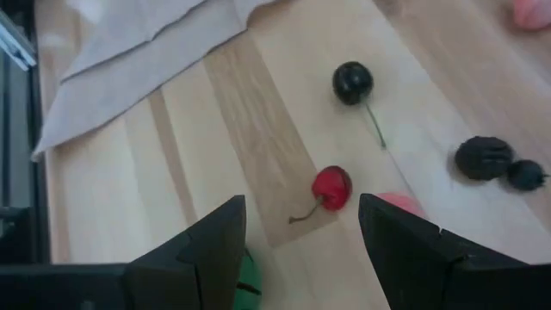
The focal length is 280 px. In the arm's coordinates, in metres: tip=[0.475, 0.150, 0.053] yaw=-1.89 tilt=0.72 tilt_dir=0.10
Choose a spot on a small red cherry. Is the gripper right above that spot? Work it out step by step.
Small red cherry: at (331, 185)
Going straight down, the gripper lands at: (329, 216)
Gap right in the image: about 0.005 m
Gap up in the image: about 0.015 m
Image right, in the arm's axes = (cos(yaw), sin(yaw)) = (cos(-1.89), sin(-1.89)) = (-0.314, -0.949)
Image up, in the arm's axes = (-sin(yaw), cos(yaw)) = (0.949, -0.314)
Move = gap right * image right + gap up * image up = 0.005 * (-0.314, -0.949) + 0.015 * (0.949, -0.314) = (0.013, -0.009) m
New position = tip + move = (0.475, 0.150) + (0.013, -0.009) = (0.488, 0.141) m
Distance to move = sqrt(0.013^2 + (-0.009)^2) = 0.016 m
Lined up (within 0.02 m)? 0.016 < 0.02, so yes
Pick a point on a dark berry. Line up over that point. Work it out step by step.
Dark berry: at (485, 154)
Going straight down, the gripper lands at: (329, 216)
Gap right in the image: about 0.081 m
Gap up in the image: about 0.027 m
Image right, in the arm's axes = (cos(yaw), sin(yaw)) = (cos(-1.89), sin(-1.89)) = (-0.314, -0.949)
Image up, in the arm's axes = (-sin(yaw), cos(yaw)) = (0.949, -0.314)
Move = gap right * image right + gap up * image up = 0.081 * (-0.314, -0.949) + 0.027 * (0.949, -0.314) = (0.000, -0.085) m
New position = tip + move = (0.475, 0.150) + (0.000, -0.085) = (0.475, 0.065) m
Distance to move = sqrt(0.000^2 + (-0.085)^2) = 0.085 m
Lined up to begin with (within 0.02 m)? 0.085 >= 0.02, so no
